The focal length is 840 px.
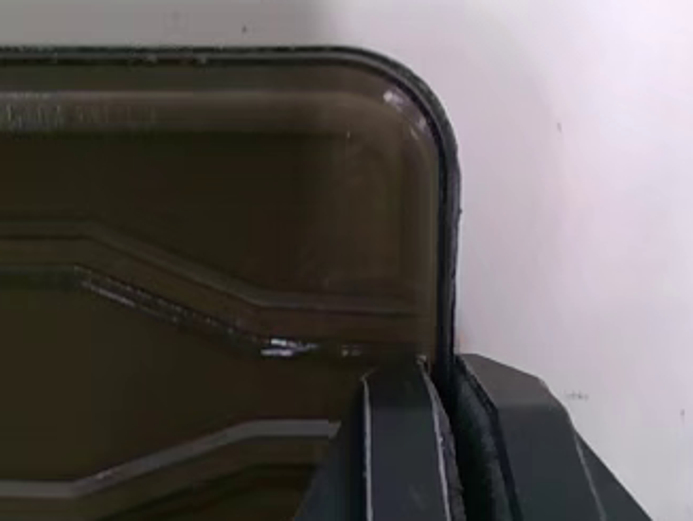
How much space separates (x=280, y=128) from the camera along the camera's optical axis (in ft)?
0.328

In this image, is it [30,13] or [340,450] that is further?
[30,13]

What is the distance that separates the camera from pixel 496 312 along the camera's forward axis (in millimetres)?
107

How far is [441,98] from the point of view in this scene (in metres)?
0.109

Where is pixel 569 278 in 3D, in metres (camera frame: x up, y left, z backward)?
(-0.002, -0.028, -0.107)

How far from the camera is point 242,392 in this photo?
0.098 m

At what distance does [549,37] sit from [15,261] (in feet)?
0.238

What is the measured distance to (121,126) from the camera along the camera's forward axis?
10.0 cm

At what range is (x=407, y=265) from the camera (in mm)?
98

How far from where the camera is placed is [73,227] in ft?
0.330

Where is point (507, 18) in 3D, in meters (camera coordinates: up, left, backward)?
(0.031, -0.021, -0.110)

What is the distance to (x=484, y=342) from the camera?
0.107m

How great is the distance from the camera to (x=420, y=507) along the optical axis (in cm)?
6.5

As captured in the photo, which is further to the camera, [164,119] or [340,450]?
[164,119]

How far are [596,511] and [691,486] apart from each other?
1.85 inches

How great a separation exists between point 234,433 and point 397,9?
0.058 metres

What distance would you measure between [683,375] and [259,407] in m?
0.054

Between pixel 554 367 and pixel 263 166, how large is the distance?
44 millimetres

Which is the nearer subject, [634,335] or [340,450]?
[340,450]

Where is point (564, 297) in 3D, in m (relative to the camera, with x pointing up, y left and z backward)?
(-0.005, -0.028, -0.107)

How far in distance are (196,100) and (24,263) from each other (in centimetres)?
2.9
